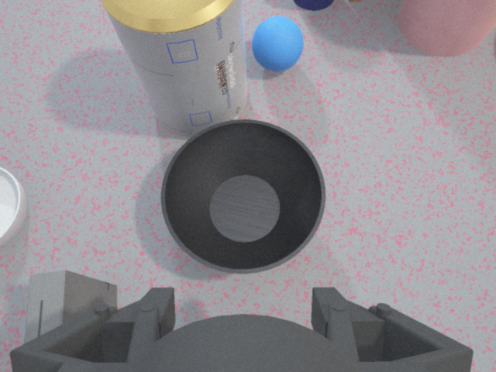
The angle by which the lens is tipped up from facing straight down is 22°.
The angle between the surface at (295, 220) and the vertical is 39°.
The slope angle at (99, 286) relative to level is 90°.
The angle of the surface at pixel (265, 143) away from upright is 33°.
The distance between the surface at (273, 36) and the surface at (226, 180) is 11 cm.
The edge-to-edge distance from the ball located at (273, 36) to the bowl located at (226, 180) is 6 cm.
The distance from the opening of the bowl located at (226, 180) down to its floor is 3 cm.
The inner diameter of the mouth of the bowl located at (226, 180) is 9 cm.
